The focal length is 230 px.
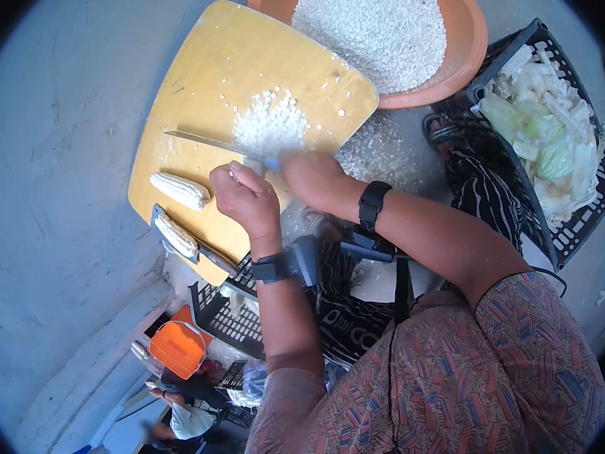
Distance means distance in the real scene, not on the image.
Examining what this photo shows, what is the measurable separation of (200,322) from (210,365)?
1005 millimetres

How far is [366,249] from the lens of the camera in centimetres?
27.3

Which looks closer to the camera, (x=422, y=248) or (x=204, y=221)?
(x=422, y=248)

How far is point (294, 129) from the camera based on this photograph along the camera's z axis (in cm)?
35.0

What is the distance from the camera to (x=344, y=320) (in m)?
0.373

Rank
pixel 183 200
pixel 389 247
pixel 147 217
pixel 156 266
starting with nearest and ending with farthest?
pixel 389 247
pixel 183 200
pixel 147 217
pixel 156 266

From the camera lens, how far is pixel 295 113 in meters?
0.340

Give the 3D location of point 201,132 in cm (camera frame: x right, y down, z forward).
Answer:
(-19.7, -18.8, 40.1)

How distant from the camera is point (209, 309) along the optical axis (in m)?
0.807

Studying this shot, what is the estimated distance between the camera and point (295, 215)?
76.5 cm

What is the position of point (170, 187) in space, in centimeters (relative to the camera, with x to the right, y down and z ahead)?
(-27.5, -8.7, 42.5)

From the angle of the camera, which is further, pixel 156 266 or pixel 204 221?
pixel 156 266

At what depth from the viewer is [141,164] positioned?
1.562ft

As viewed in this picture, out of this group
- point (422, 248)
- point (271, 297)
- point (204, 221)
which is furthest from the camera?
point (204, 221)

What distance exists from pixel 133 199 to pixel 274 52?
53.7 centimetres

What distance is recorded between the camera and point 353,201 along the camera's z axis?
0.262m

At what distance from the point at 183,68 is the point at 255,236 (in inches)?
14.97

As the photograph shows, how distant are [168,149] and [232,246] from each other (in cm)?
27.1

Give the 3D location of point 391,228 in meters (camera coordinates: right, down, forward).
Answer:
(0.094, 0.001, 0.236)

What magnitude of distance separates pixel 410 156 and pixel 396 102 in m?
0.242

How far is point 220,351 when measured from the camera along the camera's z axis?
1362 millimetres

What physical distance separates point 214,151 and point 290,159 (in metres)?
0.196
